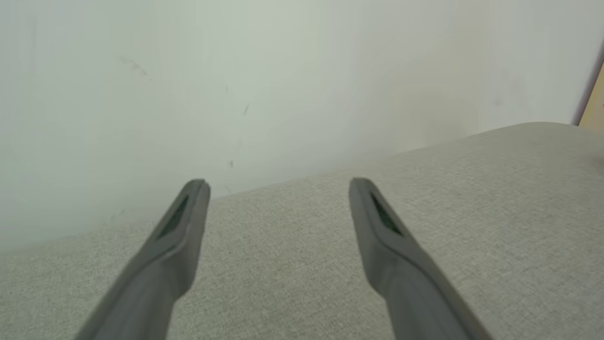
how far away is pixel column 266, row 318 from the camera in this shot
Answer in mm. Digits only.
189
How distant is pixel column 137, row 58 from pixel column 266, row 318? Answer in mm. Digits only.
381
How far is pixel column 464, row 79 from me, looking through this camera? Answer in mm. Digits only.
821
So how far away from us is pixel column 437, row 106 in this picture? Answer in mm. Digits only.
811
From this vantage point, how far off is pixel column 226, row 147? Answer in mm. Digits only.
564
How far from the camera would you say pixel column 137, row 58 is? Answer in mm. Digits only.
430
